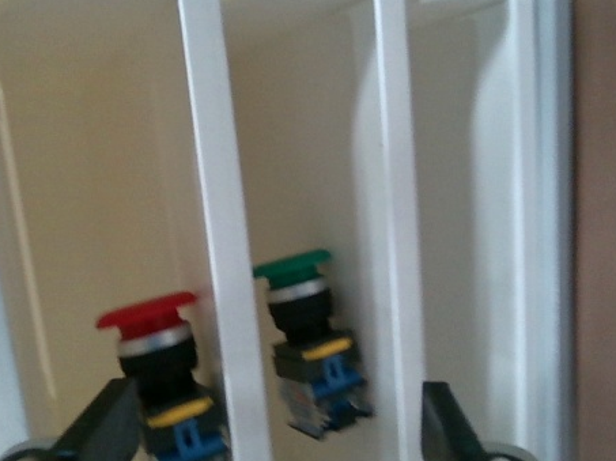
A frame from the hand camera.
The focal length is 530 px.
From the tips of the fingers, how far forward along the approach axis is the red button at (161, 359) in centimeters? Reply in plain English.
About 3.2cm, forward only.
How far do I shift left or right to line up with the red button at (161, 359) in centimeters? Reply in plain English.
It's 4.6cm to the left.
